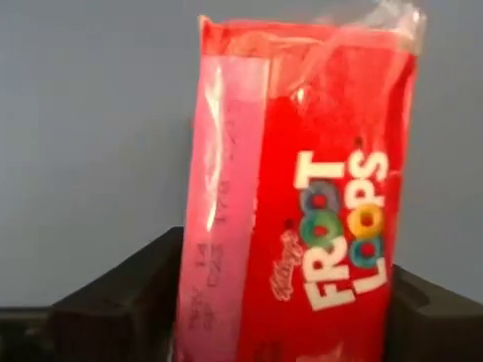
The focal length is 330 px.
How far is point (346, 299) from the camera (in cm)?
6.3
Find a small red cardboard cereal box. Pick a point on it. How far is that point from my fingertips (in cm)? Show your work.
Where the fingertips would meet: at (248, 241), depth: about 11.0 cm
Small red cardboard cereal box: at (306, 84), depth: about 6.2 cm
Ahead = object depth - fingertip depth = 6.2 - 11.0 = -4.8 cm
Right of the fingertips: about 0.7 cm
Down from the fingertips: about -3.8 cm
Distance = sqrt(ahead^2 + right^2 + down^2) = sqrt((-4.8)^2 + 0.7^2 + (-3.8)^2) = 6.2 cm
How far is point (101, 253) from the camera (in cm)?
16.9
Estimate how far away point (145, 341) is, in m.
0.066
